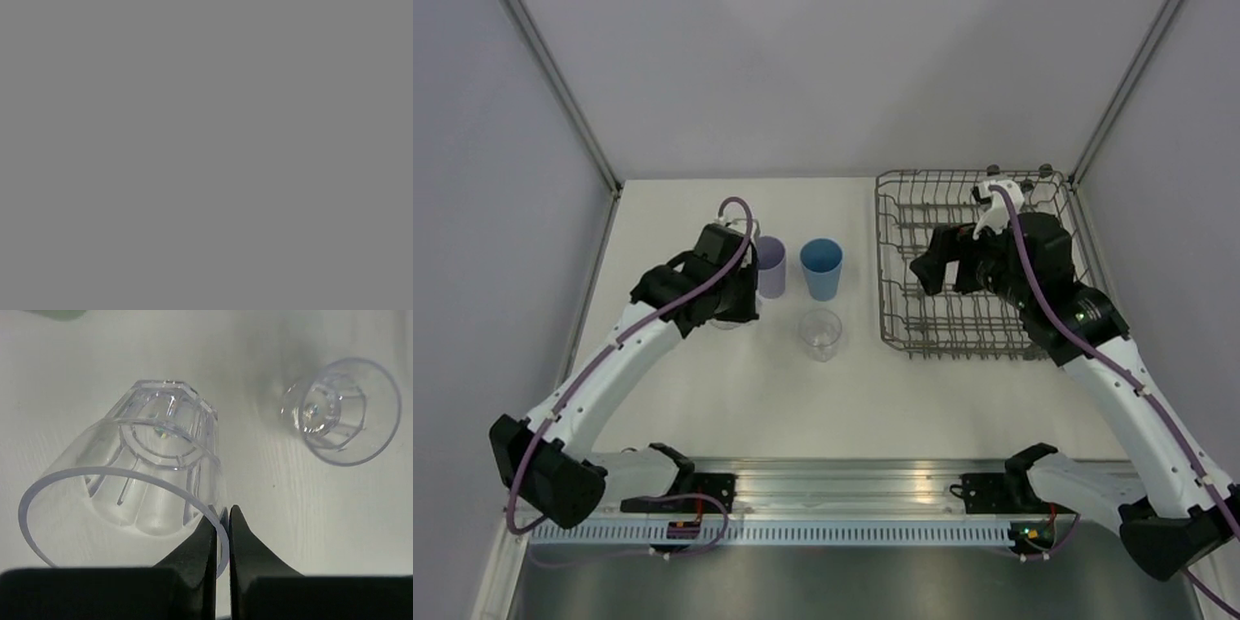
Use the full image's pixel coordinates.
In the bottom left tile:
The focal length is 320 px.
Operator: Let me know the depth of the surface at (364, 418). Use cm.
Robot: Estimated at 32.9 centimetres.
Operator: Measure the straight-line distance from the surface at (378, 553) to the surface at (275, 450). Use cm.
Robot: Just about 18.2 centimetres.
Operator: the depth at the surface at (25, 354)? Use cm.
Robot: Estimated at 30.6 centimetres.
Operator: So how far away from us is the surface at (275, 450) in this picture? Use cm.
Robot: Around 33.3 centimetres.
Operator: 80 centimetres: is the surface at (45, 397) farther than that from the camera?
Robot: no
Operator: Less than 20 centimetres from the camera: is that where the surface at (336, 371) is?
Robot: no
